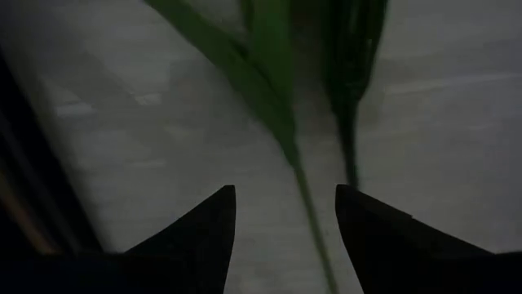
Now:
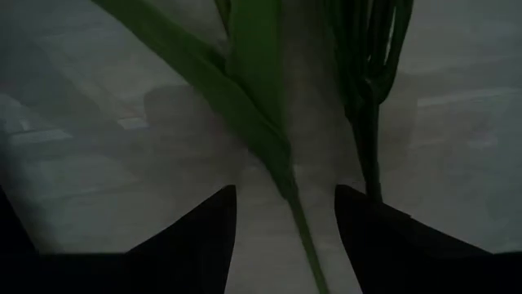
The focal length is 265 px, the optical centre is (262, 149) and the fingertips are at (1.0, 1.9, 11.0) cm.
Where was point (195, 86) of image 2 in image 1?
[220, 68]
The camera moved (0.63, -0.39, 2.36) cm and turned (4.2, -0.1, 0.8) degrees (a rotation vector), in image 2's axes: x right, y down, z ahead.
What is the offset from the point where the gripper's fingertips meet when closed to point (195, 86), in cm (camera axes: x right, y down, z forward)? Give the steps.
Match in image 1: (220, 68)
Lens distortion: small
Corrected for the turn = (220, 68) rotated by (-4.2, 0.1, -0.8) degrees = (220, 89)
Shift in x = 220 - 195 = 25 px
Pixels from centre = 220 - 262 = -42 px
Depth = (focal length * move right - pixels from centre * move ahead) / shift = (265 * 0.63 - (-42) * 2.36) / 25 = (166.95 - (-99.12)) / 25 = 266.07 / 25 = 10.6 cm
Right of the camera = (x - centre x) * depth / focal length = (195 - 262) * 10.6 / 265 = -2.7 cm
Down from the camera = (y - centre y) * depth / focal length = (86 - 149) * 10.6 / 265 = -2.5 cm
From the fingertips = (right, down, depth) - fingertips = (-2.7, -2.5, 10.6) - (1.0, 1.9, 11.0) = (-3.7, -4.4, -0.4) cm
Would the fingertips close on that exact spot? no
